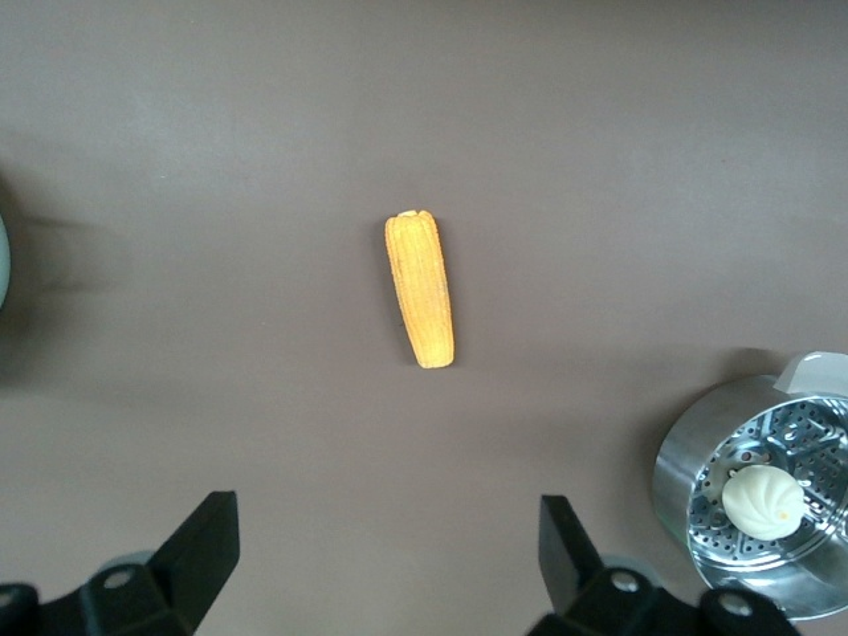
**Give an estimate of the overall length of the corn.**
15.1 centimetres

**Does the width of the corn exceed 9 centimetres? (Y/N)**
N

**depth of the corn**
47.5 centimetres

